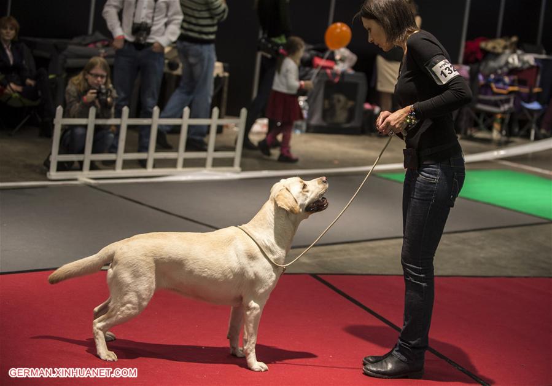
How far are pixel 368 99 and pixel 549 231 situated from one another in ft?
23.2

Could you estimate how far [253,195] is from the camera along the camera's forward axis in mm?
7832

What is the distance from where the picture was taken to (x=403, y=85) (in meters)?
3.66

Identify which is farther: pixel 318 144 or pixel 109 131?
pixel 318 144

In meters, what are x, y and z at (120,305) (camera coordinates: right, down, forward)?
(-0.70, 0.51, 3.52)

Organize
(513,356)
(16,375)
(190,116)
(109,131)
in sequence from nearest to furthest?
(16,375) < (513,356) < (109,131) < (190,116)

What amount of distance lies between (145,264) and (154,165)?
539cm

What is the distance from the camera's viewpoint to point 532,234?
745 centimetres

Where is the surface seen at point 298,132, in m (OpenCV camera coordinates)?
(0.36, -0.98, 12.75)

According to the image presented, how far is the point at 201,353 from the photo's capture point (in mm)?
3842

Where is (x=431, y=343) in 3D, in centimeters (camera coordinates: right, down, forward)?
(88, 85, 444)

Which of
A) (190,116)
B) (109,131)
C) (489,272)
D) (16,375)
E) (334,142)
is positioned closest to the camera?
(16,375)

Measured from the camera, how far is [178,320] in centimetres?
429

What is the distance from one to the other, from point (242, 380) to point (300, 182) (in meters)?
0.96

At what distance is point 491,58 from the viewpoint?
46.8ft

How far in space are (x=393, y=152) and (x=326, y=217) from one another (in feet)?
15.4

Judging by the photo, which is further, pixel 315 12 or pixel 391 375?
pixel 315 12

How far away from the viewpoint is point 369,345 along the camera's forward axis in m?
4.30

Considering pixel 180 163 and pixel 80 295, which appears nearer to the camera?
pixel 80 295

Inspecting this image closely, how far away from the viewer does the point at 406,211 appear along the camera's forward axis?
3777 mm

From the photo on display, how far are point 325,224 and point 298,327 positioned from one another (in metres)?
2.65

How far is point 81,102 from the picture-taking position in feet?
25.2

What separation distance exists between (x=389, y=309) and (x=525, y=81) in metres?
10.4
